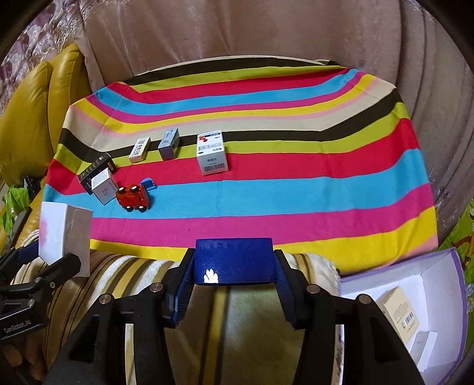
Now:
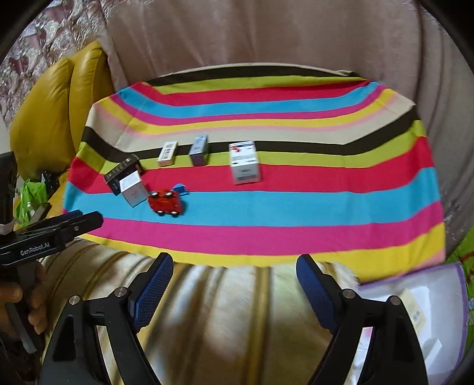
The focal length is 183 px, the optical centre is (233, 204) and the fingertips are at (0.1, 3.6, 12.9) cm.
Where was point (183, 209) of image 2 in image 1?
[150, 203]
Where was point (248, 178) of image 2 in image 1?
[216, 168]
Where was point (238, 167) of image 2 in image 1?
[203, 156]
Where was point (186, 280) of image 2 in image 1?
[142, 276]
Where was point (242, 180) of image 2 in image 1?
[210, 170]
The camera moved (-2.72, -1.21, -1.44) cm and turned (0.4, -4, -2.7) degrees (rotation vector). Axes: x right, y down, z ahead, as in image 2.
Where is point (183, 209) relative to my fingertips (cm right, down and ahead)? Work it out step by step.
Match in image 1: (150, 203)
Lens distortion: too large to triangulate
Estimated depth ≈ 27.4 cm
Right of the camera ≈ -7.8 cm
Down from the camera ≈ 0.7 cm
Offset = (right, down, depth) - fingertips = (-7.8, 0.7, 27.4) - (0.1, 3.6, 12.9) = (-7.9, -2.9, 14.5) cm
Between the fingers? no
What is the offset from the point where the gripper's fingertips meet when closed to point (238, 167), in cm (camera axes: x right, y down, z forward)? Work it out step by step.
Match in image 1: (203, 156)
Lens distortion: small
Without the rotation = (203, 156) rotated by (-0.4, 4, 2.7) degrees = (218, 157)
Disparity in x = 218 - 238 = -20 px
Pixels from centre = 218 - 233 = -15 px
Depth = (focal length × move right - pixels from centre × move ahead) / disparity = (183 × (-2.72) - (-15) × (-1.44)) / (-20) = (-497.76 - 21.6) / (-20) = -519.36 / (-20) = 26.0 cm
Right of the camera ≈ 0.6 cm
Down from the camera ≈ -5.4 cm
Offset = (right, down, depth) - fingertips = (0.6, -5.4, 26.0) - (0.1, 3.6, 12.9) = (0.5, -9.0, 13.1) cm
Between the fingers? no
